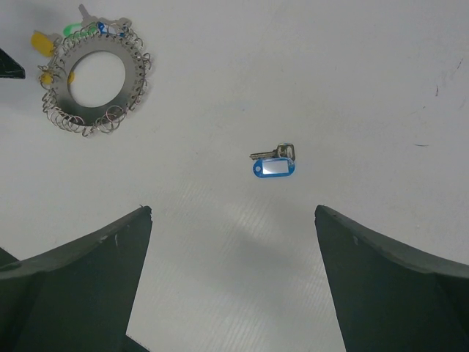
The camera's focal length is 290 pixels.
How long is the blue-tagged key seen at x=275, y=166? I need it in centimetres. 4.9cm
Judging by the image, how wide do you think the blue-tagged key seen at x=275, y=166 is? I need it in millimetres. 22mm
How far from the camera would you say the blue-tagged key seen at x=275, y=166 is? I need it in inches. 13.2in
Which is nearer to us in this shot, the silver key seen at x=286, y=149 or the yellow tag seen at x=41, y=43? the silver key
